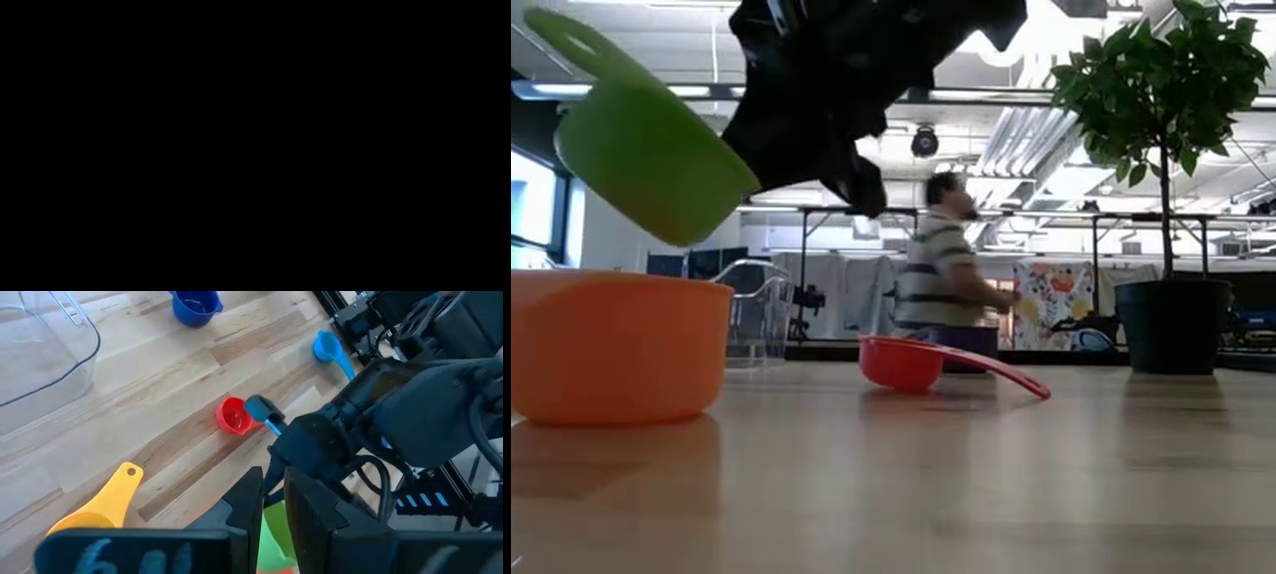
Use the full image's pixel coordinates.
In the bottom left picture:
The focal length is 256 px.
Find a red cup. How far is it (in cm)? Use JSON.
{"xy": [234, 415], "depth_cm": 43.8}
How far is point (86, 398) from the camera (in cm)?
34.3
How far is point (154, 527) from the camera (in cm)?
34.2
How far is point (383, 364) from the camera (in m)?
0.233
